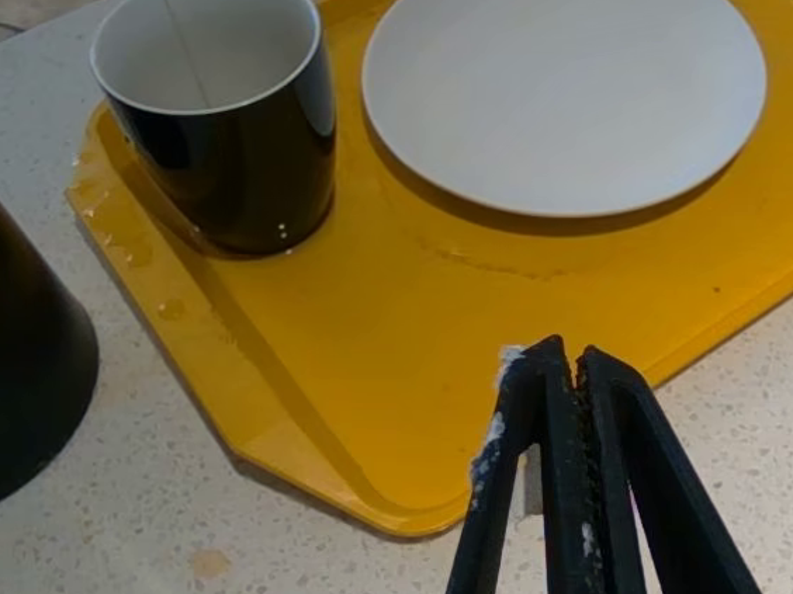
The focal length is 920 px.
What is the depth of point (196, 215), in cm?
40.6
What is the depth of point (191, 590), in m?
0.361
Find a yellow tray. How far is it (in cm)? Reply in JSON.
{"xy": [333, 341], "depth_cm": 41.6}
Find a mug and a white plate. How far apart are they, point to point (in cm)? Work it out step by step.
Mug: at (208, 44), depth ≈ 41.1 cm
White plate: at (564, 68), depth ≈ 49.3 cm
Offset across the image ≈ 16.8 cm
Depth offset = 49.3 - 41.1 = 8.2 cm
Straight-line distance = √(offset across the image² + depth offset²) = √(16.8² + 8.2²) = 18.7 cm
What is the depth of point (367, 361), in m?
0.411
